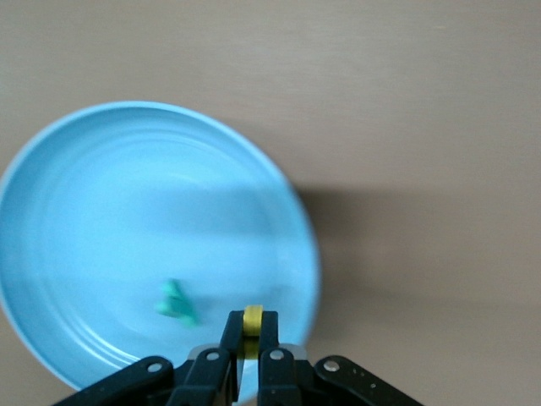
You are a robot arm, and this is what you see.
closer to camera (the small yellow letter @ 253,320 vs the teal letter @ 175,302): the small yellow letter
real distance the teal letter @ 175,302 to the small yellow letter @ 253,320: 81 mm
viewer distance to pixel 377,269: 205 mm
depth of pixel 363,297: 210 mm
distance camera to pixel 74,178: 201 mm
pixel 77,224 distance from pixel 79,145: 52 mm
